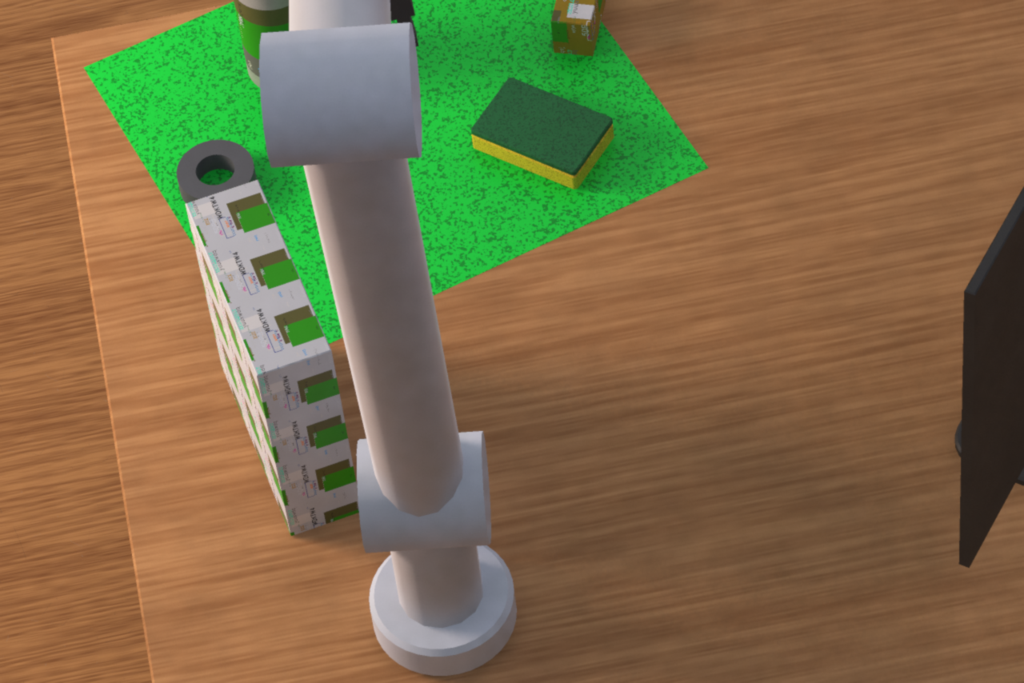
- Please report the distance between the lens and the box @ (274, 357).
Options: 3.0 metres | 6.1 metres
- 3.0 metres
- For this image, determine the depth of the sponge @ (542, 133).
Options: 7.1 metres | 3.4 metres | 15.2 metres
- 3.4 metres
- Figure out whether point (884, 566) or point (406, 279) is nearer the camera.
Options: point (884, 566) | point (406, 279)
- point (406, 279)
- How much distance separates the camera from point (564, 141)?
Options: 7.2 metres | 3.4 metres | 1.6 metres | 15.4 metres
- 3.4 metres
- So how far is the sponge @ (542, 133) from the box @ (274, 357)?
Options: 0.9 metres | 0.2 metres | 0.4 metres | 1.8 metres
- 0.4 metres
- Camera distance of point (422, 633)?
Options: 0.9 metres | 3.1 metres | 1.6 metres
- 3.1 metres
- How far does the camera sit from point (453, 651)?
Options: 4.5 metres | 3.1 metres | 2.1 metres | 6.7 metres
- 3.1 metres
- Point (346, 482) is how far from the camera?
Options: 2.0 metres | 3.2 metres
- 3.2 metres
